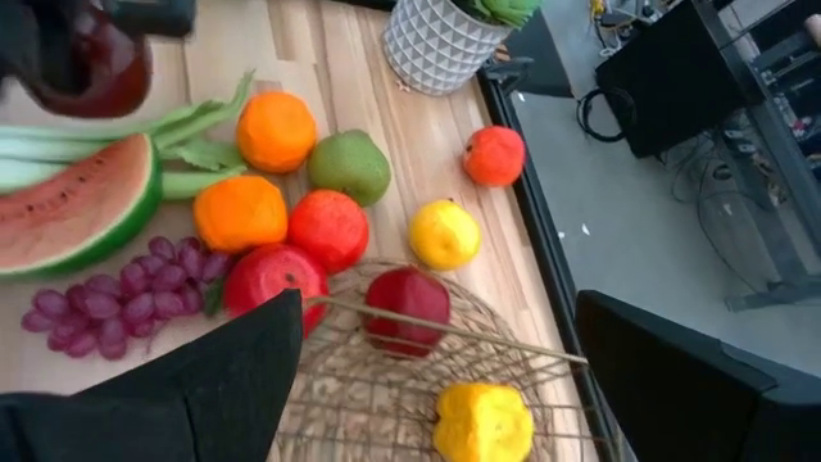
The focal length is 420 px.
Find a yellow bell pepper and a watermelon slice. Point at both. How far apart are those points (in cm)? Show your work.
Yellow bell pepper: at (482, 431), depth ≈ 34.0 cm
Watermelon slice: at (72, 218), depth ≈ 28.8 cm
Gap in the image plane ≈ 34.1 cm
Depth gap = 34.0 - 28.8 = 5.2 cm
Straight-line distance = √(gap in the image plane² + depth gap²) = √(34.1² + 5.2²) = 34.5 cm
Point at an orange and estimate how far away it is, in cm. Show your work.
Position in the image: (277, 123)
Opposite edges: (253, 166), (297, 98)
Size in pixels = √((297 - 253)² + (166 - 98)²) = 81 px
Real size ≈ 7.5 cm
Depth = focal length × real size / size in pixels = 420 × 7.5 / 81 = 38.9 cm
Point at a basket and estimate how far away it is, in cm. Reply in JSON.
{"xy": [361, 410], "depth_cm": 37.2}
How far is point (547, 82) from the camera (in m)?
2.14
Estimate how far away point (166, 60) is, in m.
0.40
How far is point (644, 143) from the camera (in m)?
2.23
